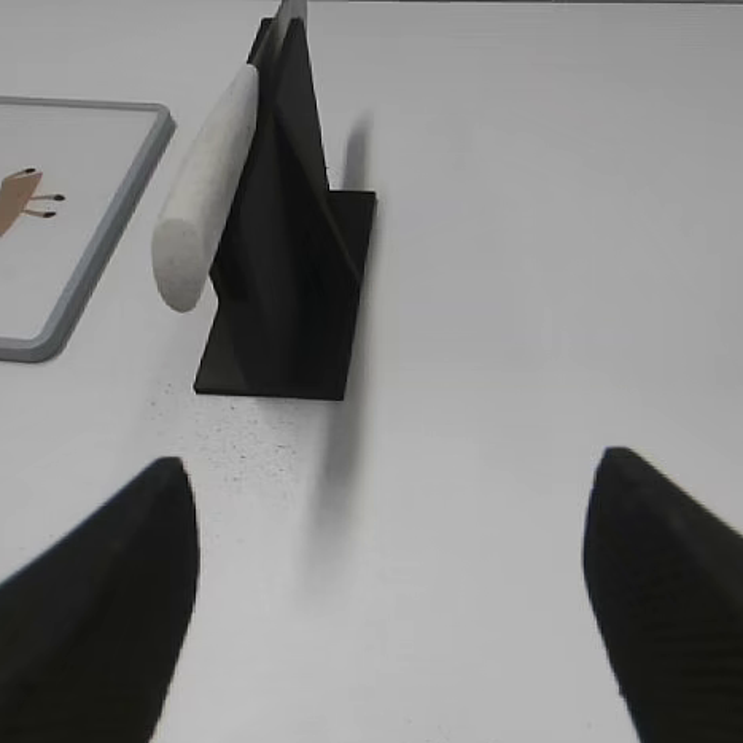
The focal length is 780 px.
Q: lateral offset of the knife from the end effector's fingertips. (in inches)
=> left by 2.4in
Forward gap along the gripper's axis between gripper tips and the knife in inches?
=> 7.5in
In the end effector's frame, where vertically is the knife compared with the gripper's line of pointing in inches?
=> up by 0.7in
